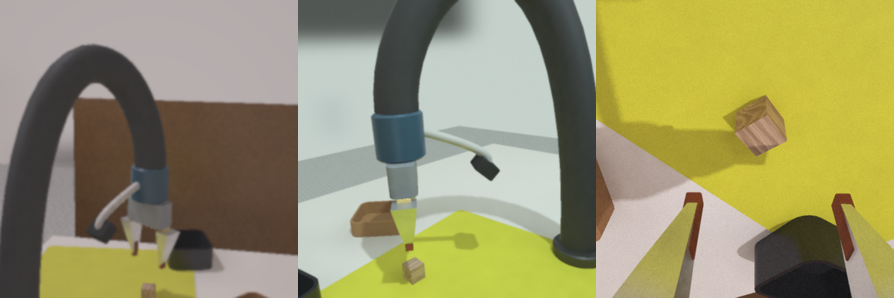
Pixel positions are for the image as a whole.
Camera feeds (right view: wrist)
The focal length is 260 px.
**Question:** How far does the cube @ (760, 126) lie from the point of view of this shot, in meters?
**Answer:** 0.180 m

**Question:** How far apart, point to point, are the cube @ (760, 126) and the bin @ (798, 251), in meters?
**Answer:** 0.155 m

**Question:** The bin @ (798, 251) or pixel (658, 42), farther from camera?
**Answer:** The bin @ (798, 251)

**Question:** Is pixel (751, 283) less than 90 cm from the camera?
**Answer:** Yes

